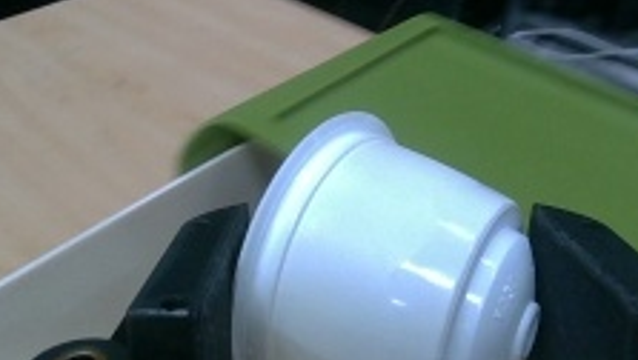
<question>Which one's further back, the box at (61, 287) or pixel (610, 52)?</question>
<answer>pixel (610, 52)</answer>
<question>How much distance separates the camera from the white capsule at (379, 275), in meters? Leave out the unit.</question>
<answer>0.084</answer>
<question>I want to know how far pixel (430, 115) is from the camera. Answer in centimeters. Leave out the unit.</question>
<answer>21.8</answer>
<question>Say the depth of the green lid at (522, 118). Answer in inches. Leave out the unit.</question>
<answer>8.7</answer>
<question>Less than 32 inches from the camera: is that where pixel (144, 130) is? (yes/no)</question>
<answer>Yes</answer>
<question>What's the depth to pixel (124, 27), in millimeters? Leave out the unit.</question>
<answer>514</answer>
